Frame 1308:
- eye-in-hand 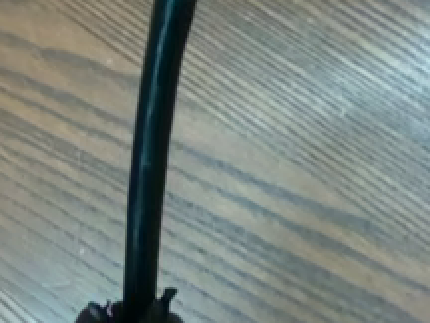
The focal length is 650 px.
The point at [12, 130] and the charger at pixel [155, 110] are 8.8 in apart.
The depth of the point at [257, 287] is 10.6 in.
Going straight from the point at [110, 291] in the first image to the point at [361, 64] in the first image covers 5.6 in.
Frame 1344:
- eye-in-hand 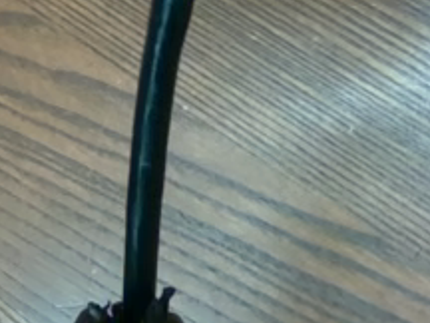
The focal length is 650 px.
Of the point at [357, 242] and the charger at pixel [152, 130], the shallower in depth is the charger at pixel [152, 130].
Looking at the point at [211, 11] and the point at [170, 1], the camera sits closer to the point at [170, 1].
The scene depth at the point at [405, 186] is 10.2 in.
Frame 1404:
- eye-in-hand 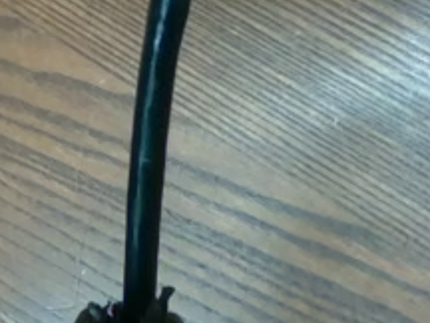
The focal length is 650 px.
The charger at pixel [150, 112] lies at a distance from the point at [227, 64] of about 7.5 in.
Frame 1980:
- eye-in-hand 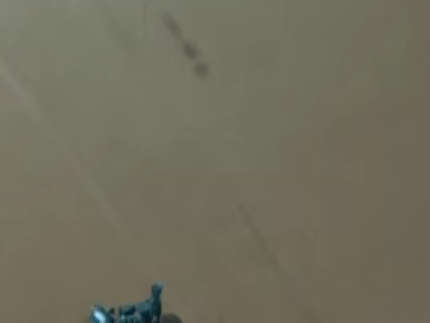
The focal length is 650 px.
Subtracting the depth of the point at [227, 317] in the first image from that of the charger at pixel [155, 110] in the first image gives -7.5 in.
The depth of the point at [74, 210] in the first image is 11.2 in.
